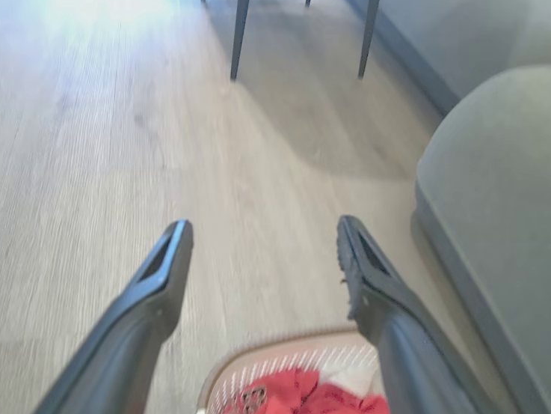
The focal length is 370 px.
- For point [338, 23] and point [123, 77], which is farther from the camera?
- Point [338, 23].
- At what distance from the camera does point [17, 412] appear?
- 46.7 cm.
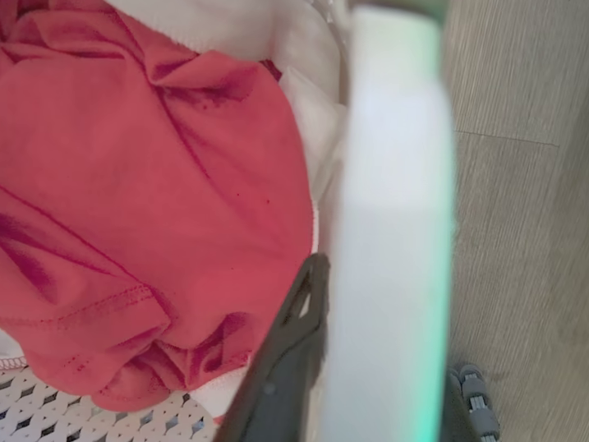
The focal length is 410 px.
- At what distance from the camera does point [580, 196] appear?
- 35.3 cm.
